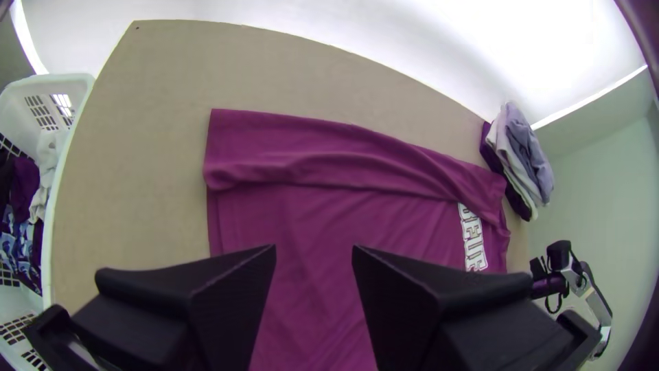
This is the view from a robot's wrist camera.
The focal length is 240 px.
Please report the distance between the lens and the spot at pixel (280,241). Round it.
0.27 meters
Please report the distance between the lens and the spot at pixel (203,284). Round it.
0.05 meters
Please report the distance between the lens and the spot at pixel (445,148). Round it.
0.45 meters
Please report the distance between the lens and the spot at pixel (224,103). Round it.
0.29 meters
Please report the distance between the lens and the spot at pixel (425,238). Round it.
0.36 meters
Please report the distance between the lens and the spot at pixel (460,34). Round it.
0.38 meters
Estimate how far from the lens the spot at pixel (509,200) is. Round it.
0.55 meters
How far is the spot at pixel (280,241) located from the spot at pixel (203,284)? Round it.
0.23 meters
